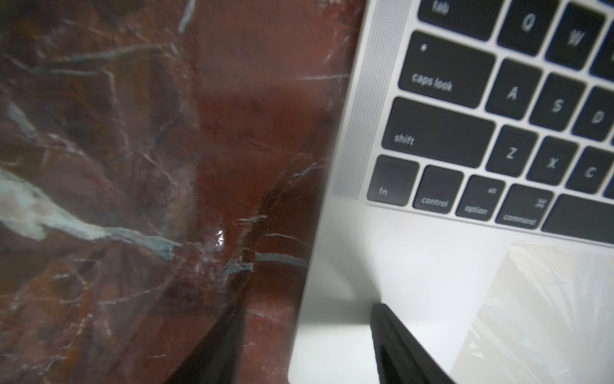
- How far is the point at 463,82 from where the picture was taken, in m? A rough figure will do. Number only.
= 0.07
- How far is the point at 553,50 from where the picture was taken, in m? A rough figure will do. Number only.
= 0.07
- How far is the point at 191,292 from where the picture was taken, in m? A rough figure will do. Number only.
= 0.09
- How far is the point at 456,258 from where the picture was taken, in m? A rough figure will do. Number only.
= 0.09
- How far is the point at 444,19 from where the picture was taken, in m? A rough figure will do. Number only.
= 0.07
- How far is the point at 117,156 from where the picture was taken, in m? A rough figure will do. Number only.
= 0.08
